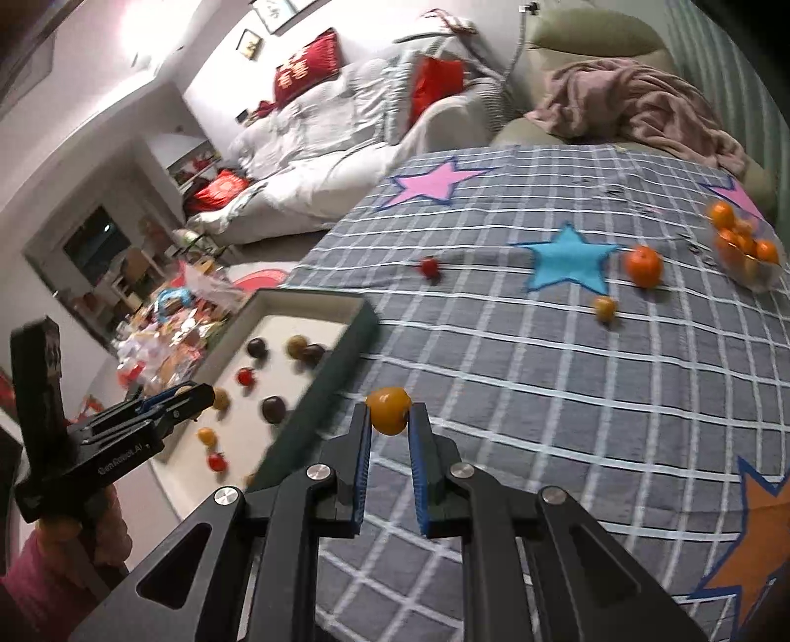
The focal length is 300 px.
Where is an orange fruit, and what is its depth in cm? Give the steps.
Location: (388, 404)
Edges: (384, 388), (397, 433)
Size in the image = √((397 − 384)² + (433 − 388)²) = 47 px
True size ≈ 2.0 cm
Depth = focal length × true size ÷ size in the image = 300 × 2.0 ÷ 47 = 12.8 cm
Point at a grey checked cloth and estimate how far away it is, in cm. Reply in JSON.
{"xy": [640, 418], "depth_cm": 15.0}
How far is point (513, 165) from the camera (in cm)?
44.5
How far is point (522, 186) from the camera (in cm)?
38.7
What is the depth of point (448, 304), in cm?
29.2
